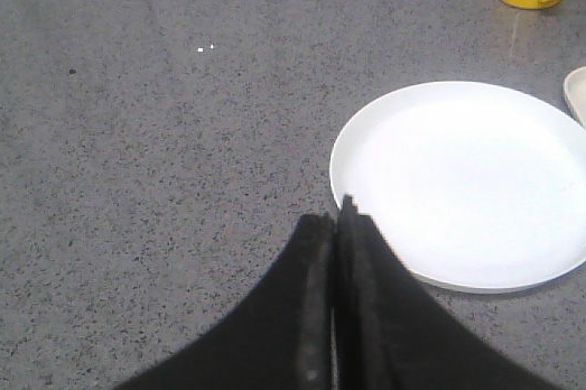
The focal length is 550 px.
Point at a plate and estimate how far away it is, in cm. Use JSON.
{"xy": [485, 187], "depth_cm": 38.0}
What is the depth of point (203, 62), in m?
0.508
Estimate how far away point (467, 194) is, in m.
0.376
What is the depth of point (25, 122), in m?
0.454
